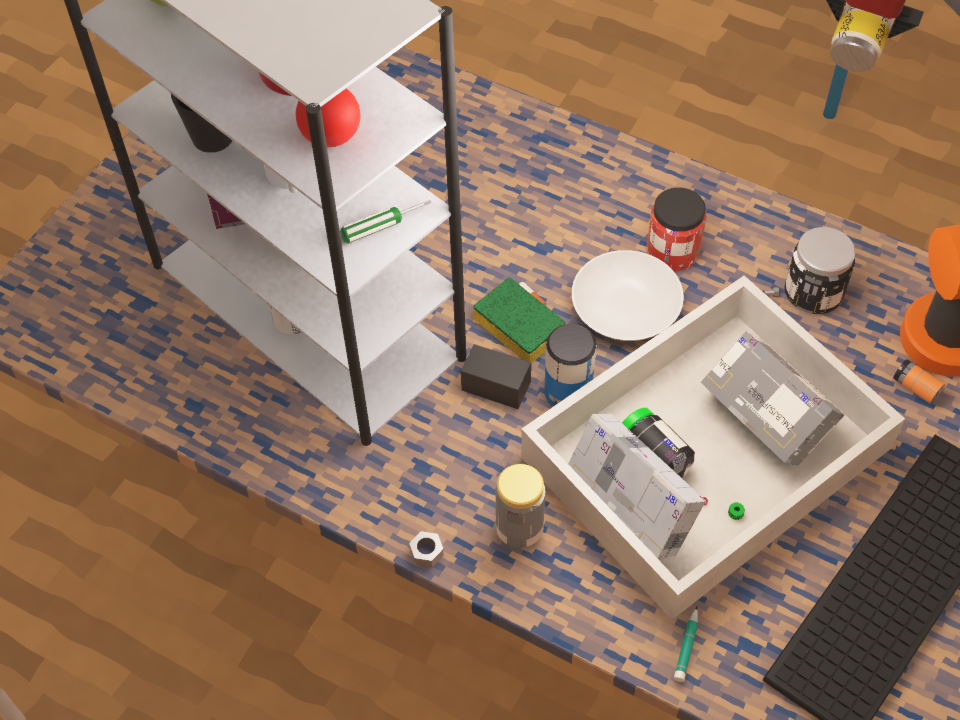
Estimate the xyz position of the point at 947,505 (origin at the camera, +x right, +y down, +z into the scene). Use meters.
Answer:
(0.608, 0.189, 1.851)

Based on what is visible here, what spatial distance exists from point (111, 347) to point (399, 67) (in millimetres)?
677

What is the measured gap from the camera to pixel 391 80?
64.56 inches

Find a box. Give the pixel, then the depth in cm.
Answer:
(496, 376), 192.9 cm

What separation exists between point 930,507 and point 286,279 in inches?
35.16

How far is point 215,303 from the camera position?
206.1 centimetres

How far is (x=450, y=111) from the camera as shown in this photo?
1585mm

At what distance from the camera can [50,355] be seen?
2.020 metres

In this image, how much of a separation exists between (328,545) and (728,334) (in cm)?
91.6

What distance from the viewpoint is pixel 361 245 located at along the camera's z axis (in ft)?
5.607

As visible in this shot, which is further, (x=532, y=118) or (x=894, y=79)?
(x=894, y=79)

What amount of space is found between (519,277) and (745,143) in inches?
46.93

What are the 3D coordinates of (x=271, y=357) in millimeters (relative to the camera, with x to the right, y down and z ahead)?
(-294, -4, 2007)

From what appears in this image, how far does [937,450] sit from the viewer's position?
1893 mm

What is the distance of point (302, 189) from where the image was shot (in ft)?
5.086

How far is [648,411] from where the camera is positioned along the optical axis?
6.180ft

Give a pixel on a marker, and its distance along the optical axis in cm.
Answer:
(686, 647), 174.8 cm

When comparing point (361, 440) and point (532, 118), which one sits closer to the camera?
point (361, 440)

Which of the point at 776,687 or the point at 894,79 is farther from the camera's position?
the point at 894,79
